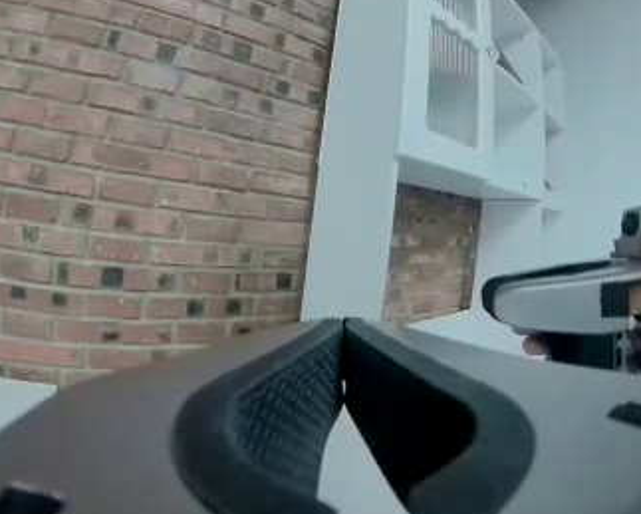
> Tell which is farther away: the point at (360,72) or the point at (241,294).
the point at (241,294)
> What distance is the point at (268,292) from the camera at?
28.9in
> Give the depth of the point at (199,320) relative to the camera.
26.1in
